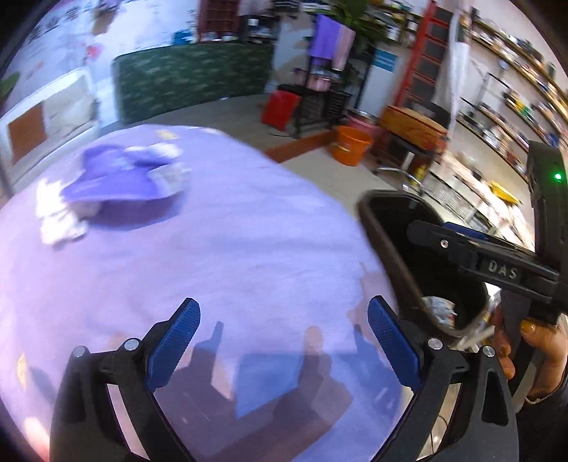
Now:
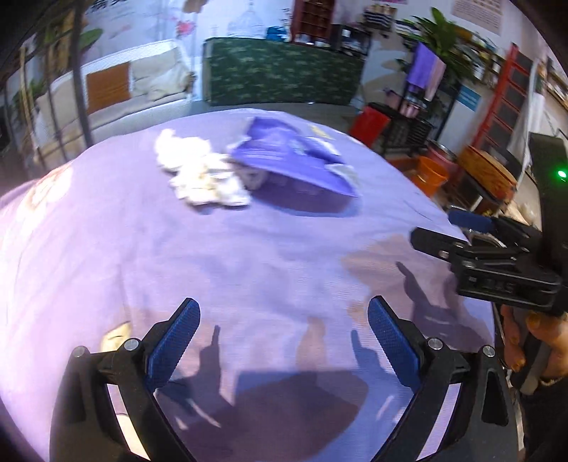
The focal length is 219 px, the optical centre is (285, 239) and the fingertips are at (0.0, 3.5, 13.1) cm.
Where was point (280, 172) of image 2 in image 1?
[94, 198]
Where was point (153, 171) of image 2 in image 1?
[32, 221]
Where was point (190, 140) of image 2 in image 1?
[50, 187]
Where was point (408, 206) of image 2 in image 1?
[247, 186]
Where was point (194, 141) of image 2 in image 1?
[52, 187]
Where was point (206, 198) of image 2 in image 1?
[55, 237]
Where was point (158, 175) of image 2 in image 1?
[35, 223]
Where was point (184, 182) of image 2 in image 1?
[44, 227]
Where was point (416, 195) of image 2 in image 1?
[262, 170]
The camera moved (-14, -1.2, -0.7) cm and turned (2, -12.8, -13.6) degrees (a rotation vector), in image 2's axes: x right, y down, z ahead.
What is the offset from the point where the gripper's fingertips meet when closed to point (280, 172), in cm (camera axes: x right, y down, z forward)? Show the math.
Match in image 1: (94, 198)
Lens distortion: too large to triangulate
Depth ≈ 20.3 cm
Right of the camera ≈ -0.5 cm
Down from the camera ≈ -6.4 cm
From the fingertips = (right, down, depth) − fingertips = (-0.5, -6.4, 20.3) − (0.0, 3.5, 13.1) = (-0.5, -9.9, 7.2) cm
Is that point where the fingertips would close? no
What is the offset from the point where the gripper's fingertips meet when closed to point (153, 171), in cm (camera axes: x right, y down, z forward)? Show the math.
Match in image 1: (32, 221)
Lens distortion: too large to triangulate
Depth ≈ 23.8 cm
Right of the camera ≈ -17.2 cm
Down from the camera ≈ -8.8 cm
From the fingertips = (right, down, depth) − fingertips = (-17.2, -8.8, 23.8) − (0.0, 3.5, 13.1) = (-17.2, -12.3, 10.7) cm
Is that point where the fingertips would close? no
